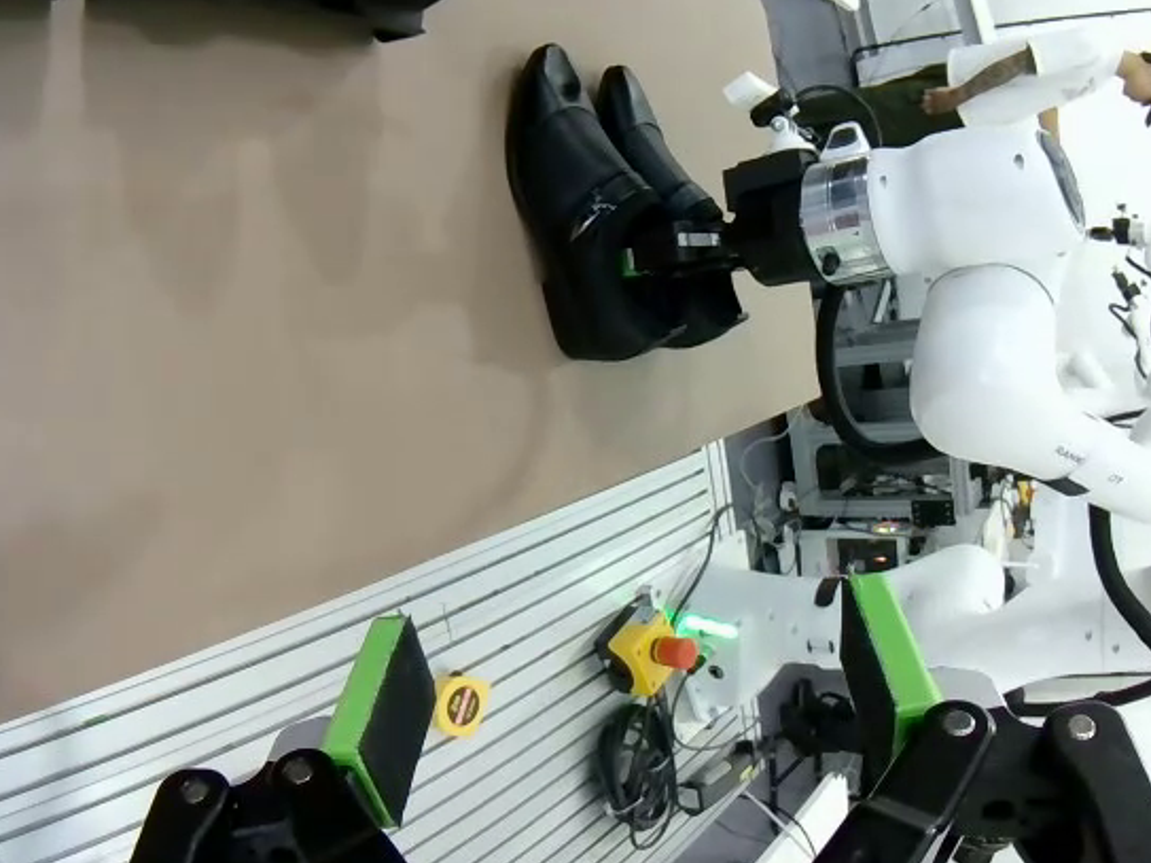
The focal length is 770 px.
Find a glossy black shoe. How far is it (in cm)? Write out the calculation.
Pixel: (579, 194)
Edge pixels: (525, 220), (644, 184)
Size in the image = sqrt((644 - 525)^2 + (220 - 184)^2) = 124 px
Physical size ≈ 10.1 cm
Distance = focal length * physical size / size in the image = 770 * 10.1 / 124 = 62.7 cm
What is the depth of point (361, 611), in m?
0.628
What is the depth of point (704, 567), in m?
1.020
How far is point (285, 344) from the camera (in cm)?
44.5
